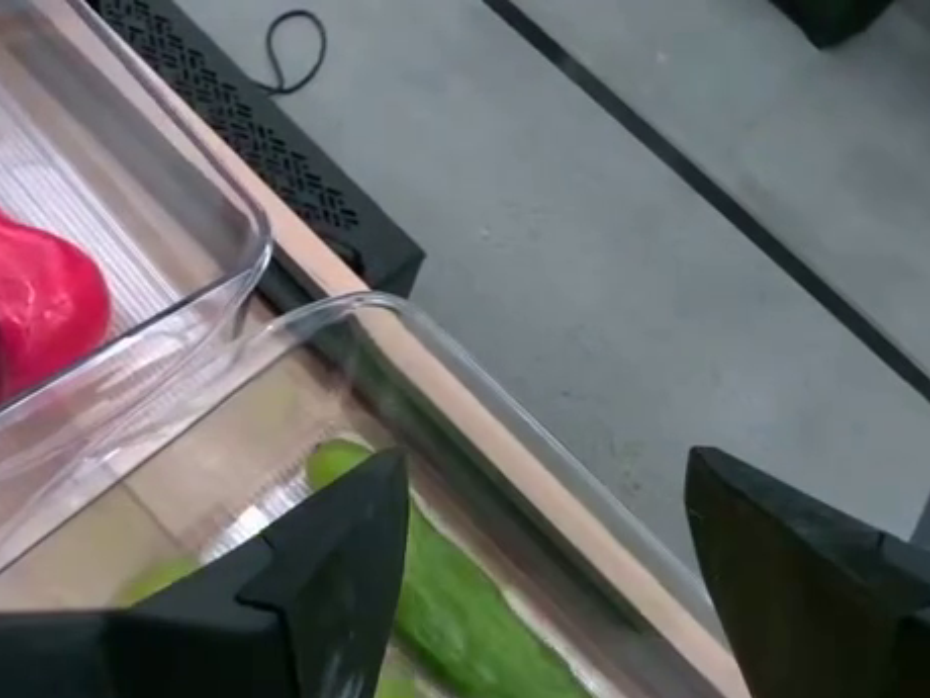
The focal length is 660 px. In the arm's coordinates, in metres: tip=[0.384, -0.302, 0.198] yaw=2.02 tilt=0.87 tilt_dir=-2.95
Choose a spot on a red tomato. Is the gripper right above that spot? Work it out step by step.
Red tomato: at (27, 272)
Spot straight below the gripper: (379, 615)
Error right in the picture ≈ -0.140 m
Error up in the picture ≈ 0.100 m
Picture right, in the arm's axes = (cos(yaw), sin(yaw)) = (cos(2.02), sin(2.02)) = (-0.434, 0.901)
Picture up, in the arm's axes = (-sin(yaw), cos(yaw)) = (-0.901, -0.434)
Move = error right × picture right + error up × picture up = -0.140 × (-0.434, 0.901) + 0.100 × (-0.901, -0.434) = (-0.029, -0.170) m
New position = tip + move = (0.384, -0.302) + (-0.029, -0.170) = (0.355, -0.472) m
Distance to move = √((-0.029)² + (-0.170)²) = 0.172 m
Lined up (within 0.02 m)? 0.172 ≥ 0.02, so no
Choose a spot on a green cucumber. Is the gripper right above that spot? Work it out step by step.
Green cucumber: at (459, 628)
Spot straight below the gripper: (379, 615)
Error right in the picture ≈ 0.026 m
Error up in the picture ≈ -0.007 m
Picture right, in the arm's axes = (cos(yaw), sin(yaw)) = (cos(2.02), sin(2.02)) = (-0.434, 0.901)
Picture up, in the arm's axes = (-sin(yaw), cos(yaw)) = (-0.901, -0.434)
Move = error right × picture right + error up × picture up = 0.026 × (-0.434, 0.901) + (-0.007) × (-0.901, -0.434) = (-0.005, 0.026) m
New position = tip + move = (0.384, -0.302) + (-0.005, 0.026) = (0.379, -0.276) m
Distance to move = √((-0.005)² + 0.026²) = 0.026 m
Lined up (within 0.02 m)? 0.026 ≥ 0.02, so no
